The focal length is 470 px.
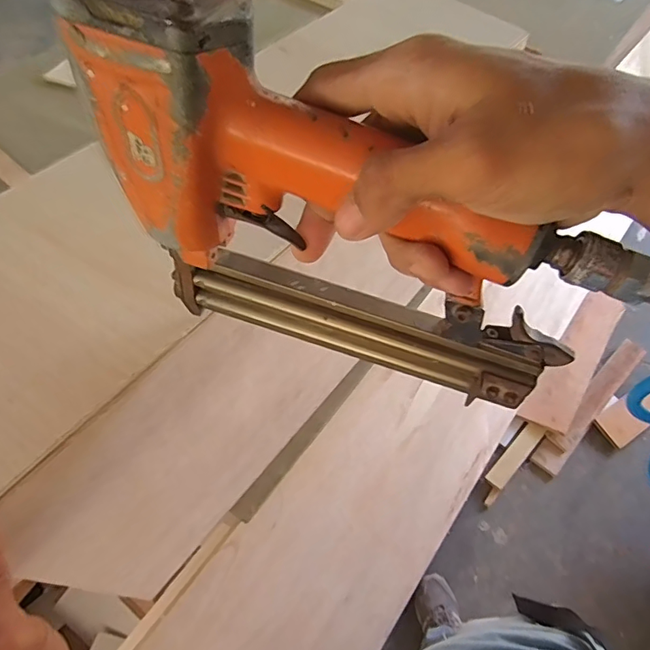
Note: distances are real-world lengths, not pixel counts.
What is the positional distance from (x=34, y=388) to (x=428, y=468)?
1.060 m

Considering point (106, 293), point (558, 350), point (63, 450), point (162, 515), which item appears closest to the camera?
point (558, 350)

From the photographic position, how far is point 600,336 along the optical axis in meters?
1.667

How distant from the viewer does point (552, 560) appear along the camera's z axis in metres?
1.289

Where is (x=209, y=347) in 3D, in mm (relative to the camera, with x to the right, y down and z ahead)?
(-83, 18, 345)

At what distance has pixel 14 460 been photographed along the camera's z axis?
25.8 cm

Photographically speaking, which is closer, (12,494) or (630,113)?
(630,113)

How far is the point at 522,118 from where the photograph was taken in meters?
0.154

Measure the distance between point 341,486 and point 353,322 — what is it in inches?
29.64

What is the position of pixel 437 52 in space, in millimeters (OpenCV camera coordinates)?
(38, -92, 164)

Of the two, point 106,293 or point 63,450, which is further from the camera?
point 106,293

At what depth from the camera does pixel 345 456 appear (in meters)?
0.939

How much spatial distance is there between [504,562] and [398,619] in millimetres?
358

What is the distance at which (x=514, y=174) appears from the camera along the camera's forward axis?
155mm

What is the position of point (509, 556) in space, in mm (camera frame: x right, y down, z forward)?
(534, 671, 1294)

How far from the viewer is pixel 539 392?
4.928 feet

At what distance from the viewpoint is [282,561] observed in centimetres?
84.5

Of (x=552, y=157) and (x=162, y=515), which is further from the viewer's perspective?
(x=162, y=515)

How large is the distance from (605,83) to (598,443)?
1.556 m

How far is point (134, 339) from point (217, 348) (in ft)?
0.218

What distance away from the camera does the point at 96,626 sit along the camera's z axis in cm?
104.5

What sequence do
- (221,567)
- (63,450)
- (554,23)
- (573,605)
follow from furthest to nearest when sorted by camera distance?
1. (554,23)
2. (573,605)
3. (221,567)
4. (63,450)

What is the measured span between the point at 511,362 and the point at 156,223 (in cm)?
19.5
